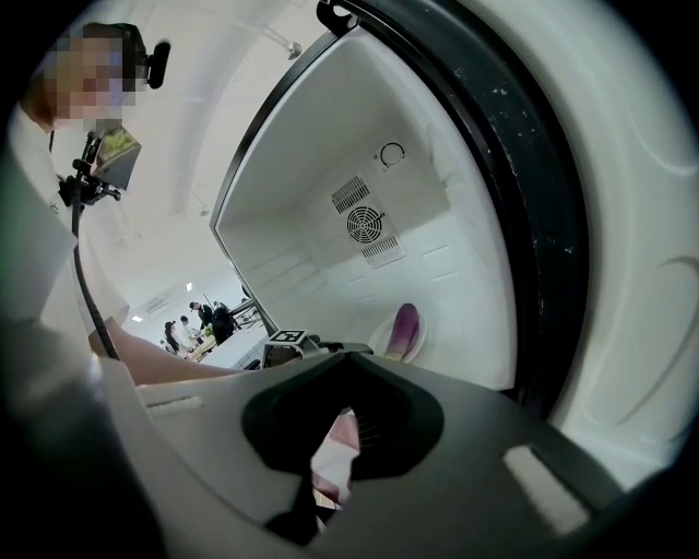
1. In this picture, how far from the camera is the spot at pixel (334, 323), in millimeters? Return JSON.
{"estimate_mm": 462}
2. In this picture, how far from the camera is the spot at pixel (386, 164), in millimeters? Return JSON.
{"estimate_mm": 288}
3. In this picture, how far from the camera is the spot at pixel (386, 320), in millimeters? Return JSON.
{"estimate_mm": 445}
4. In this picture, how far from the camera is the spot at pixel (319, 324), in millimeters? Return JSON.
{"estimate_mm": 419}
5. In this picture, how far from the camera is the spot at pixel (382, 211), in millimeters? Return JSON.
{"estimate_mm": 338}
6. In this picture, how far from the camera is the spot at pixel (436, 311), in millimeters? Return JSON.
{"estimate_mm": 364}
